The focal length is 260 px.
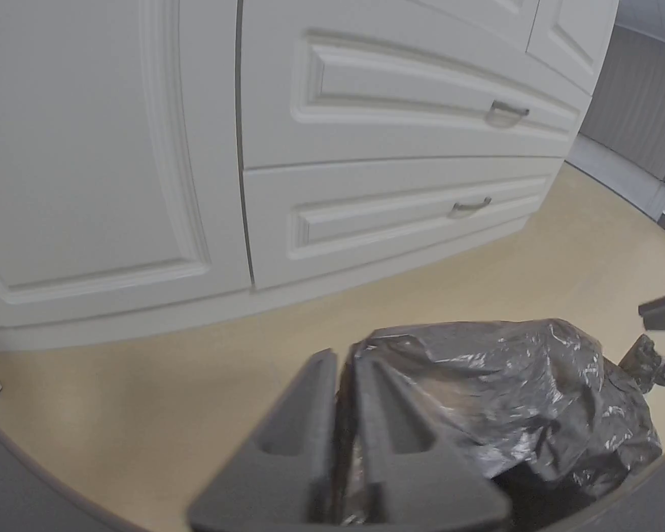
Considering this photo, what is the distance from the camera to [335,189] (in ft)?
0.987

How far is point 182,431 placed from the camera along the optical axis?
0.293m

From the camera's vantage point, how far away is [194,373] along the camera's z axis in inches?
13.80

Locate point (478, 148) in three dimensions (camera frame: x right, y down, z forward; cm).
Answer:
(23.1, -18.0, 35.1)

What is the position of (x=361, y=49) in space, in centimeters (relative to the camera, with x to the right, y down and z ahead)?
(2.6, -20.0, 19.3)

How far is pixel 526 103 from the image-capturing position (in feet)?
1.054

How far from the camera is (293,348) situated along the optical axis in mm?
403

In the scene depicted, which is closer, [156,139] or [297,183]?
[156,139]

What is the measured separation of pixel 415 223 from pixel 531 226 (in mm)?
612

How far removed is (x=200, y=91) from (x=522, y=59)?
434mm

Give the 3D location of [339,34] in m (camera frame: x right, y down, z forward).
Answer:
(0.004, -0.202, 0.176)

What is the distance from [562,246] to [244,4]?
0.982 meters

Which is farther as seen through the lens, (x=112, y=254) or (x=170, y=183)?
(x=112, y=254)

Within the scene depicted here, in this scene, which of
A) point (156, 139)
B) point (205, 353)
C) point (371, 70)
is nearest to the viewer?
point (156, 139)

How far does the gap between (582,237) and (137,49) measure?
1.229m

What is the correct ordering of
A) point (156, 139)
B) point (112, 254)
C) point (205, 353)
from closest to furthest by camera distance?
point (156, 139), point (112, 254), point (205, 353)

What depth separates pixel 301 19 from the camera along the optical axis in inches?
6.16

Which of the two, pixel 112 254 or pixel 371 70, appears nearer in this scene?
pixel 371 70

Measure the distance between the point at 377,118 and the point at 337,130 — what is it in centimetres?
4.9

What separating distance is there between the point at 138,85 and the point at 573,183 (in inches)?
75.65

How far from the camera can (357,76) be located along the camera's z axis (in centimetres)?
21.1

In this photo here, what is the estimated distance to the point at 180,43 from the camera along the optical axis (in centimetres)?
13.9

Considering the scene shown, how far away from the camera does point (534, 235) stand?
69.8cm
